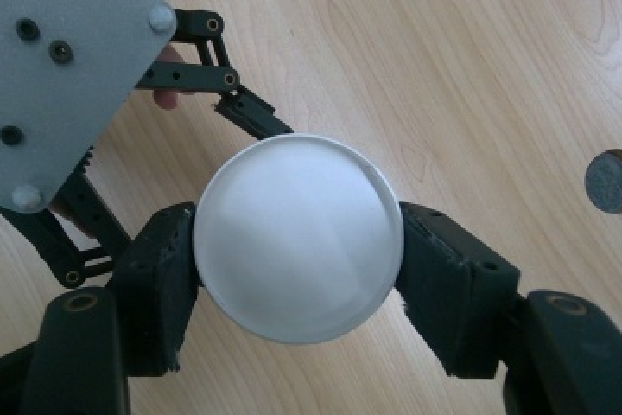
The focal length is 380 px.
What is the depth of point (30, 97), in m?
0.106
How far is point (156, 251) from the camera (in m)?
0.075
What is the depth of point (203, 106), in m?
0.281
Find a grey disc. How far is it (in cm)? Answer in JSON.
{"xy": [609, 182], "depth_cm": 28.3}
